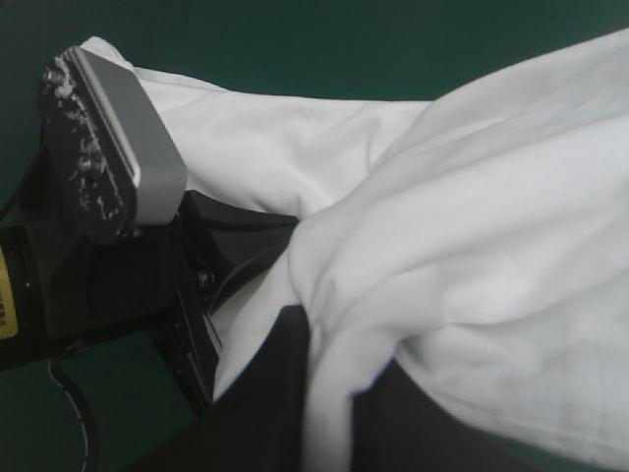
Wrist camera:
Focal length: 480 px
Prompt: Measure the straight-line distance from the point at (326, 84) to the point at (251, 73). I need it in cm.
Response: 6.7 cm.

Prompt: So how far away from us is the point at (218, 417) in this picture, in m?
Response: 0.073 m.

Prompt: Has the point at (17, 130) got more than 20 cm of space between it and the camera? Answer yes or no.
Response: Yes.

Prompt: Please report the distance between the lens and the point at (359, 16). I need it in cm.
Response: 30.0 cm.

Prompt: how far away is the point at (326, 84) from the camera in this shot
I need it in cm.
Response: 30.6 cm.

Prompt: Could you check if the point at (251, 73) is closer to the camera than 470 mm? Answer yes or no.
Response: Yes.

